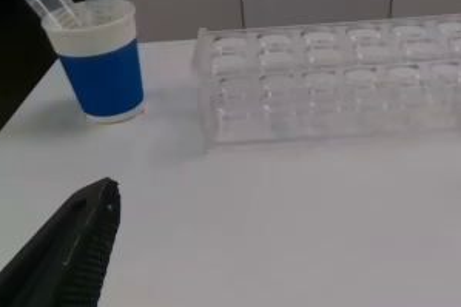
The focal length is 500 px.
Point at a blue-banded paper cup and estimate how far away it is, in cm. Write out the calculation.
Pixel: (94, 48)
Opposite edges: (92, 27), (119, 120)
Size in pixels = √((119 - 92)² + (120 - 27)²) = 97 px
True size ≈ 8.6 cm
Depth = focal length × true size / size in pixels = 500 × 8.6 / 97 = 44.3 cm
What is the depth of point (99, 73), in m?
0.42
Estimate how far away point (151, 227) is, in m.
0.35
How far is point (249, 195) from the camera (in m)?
0.37
